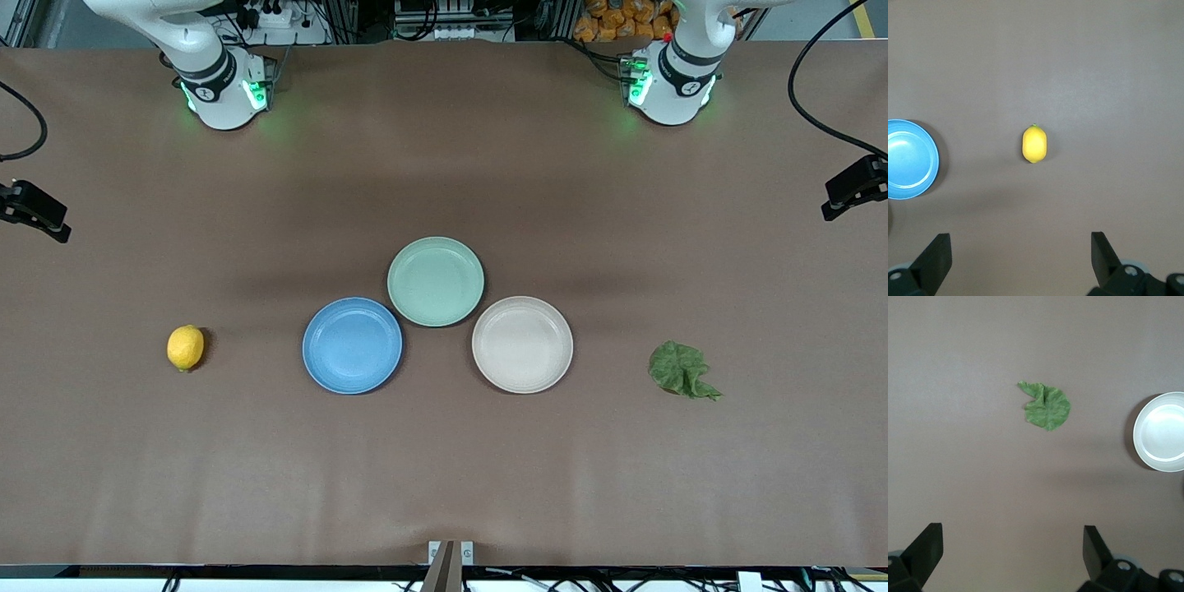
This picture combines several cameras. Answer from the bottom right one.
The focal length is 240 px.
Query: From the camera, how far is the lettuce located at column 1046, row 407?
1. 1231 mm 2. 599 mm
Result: 2.
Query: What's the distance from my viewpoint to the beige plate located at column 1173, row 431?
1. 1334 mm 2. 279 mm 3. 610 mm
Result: 3.
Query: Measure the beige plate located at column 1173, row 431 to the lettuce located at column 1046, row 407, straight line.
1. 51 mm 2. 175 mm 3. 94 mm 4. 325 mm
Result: 4.
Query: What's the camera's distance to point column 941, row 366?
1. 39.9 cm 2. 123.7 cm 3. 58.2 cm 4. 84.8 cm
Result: 3.
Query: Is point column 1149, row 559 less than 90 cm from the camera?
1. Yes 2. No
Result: 1.
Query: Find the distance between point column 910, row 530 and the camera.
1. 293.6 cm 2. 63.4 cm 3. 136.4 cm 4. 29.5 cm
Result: 2.
